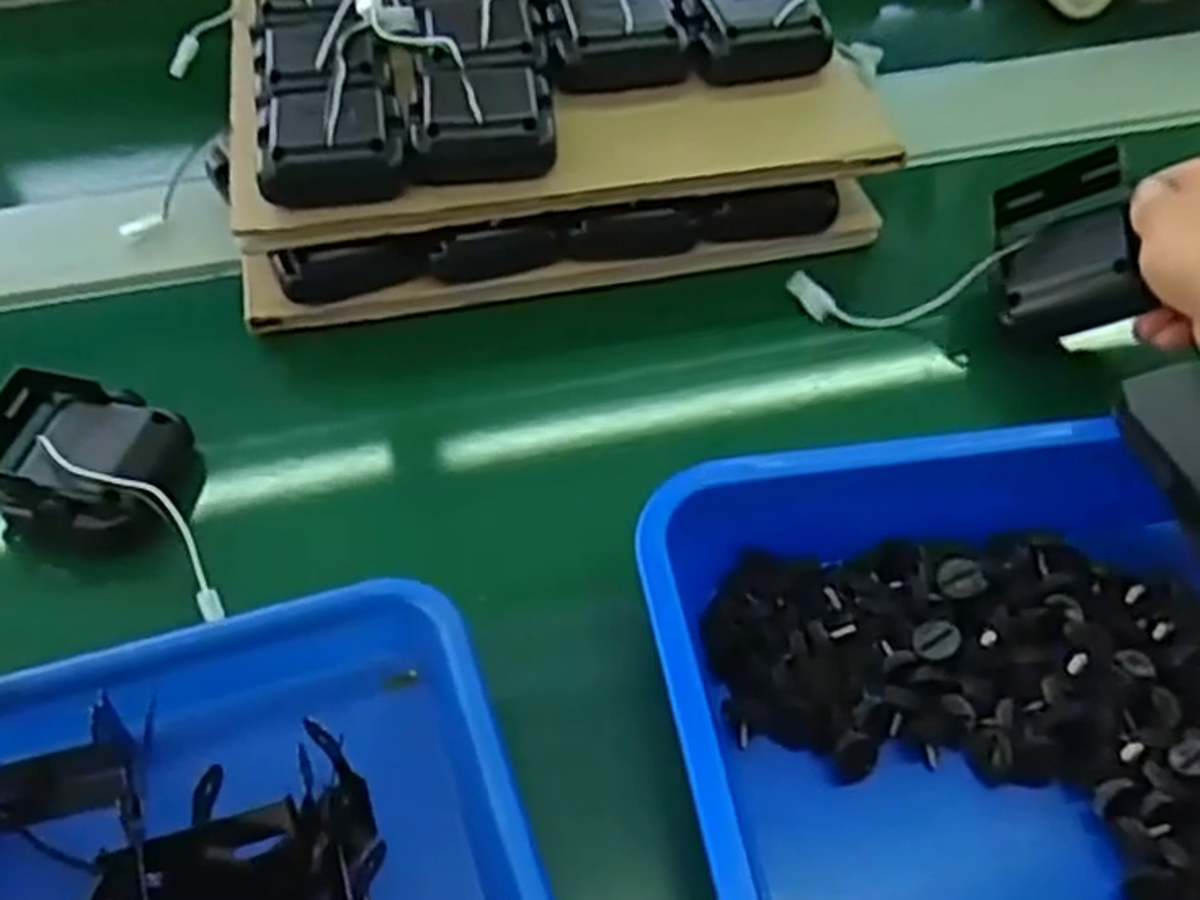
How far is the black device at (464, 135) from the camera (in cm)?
52.0
